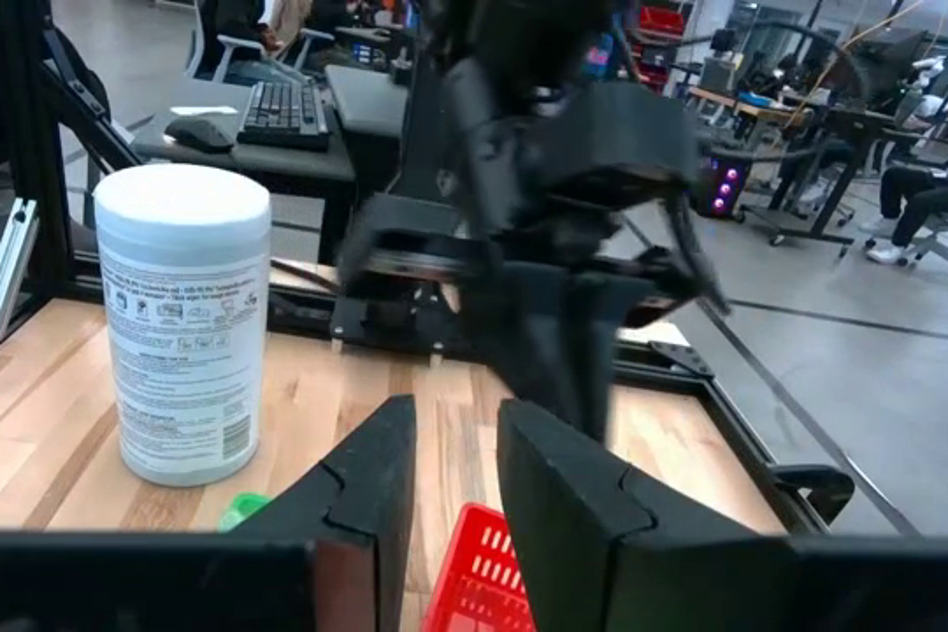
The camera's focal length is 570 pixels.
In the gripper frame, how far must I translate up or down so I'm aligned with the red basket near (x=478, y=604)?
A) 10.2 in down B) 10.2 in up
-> A
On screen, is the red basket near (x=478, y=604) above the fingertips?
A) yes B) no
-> B
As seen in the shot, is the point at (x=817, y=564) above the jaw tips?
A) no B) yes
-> A
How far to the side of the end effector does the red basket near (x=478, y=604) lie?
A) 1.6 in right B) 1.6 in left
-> A
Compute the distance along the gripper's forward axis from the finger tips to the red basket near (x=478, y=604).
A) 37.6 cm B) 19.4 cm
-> B
